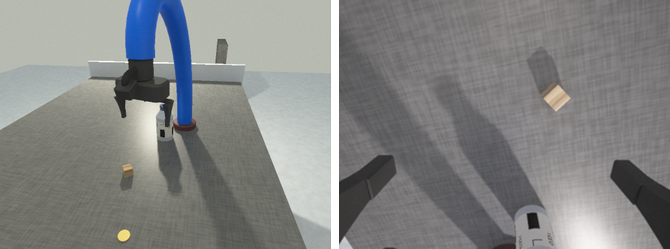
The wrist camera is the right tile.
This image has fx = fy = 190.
Taken left-right from the claw, the block seen at x=555, y=96 is located 6cm right.
Looking down the gripper's axis, the fingertips are behind the block seen at x=555, y=96 by 16cm.
